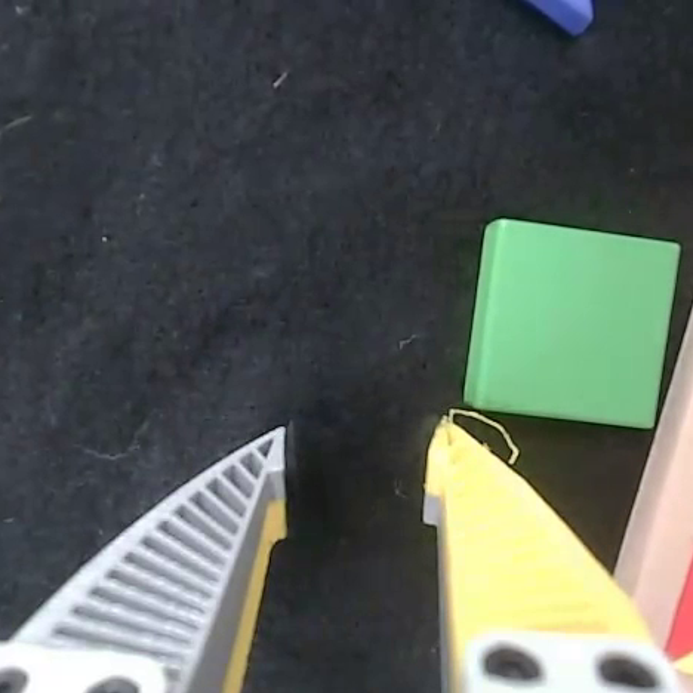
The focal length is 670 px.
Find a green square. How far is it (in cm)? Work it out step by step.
Position in the image: (572, 302)
Edge pixels: (475, 311), (665, 337)
Span in pixels = sqrt((665 - 475)**2 + (337 - 311)**2) = 192 px
Physical span ~ 3.5 cm
Depth = focal length * physical span / span in pixels = 670 * 3.5 / 192 = 12.2 cm
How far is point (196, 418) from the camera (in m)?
0.128
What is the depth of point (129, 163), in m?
0.125
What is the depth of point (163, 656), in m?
0.078
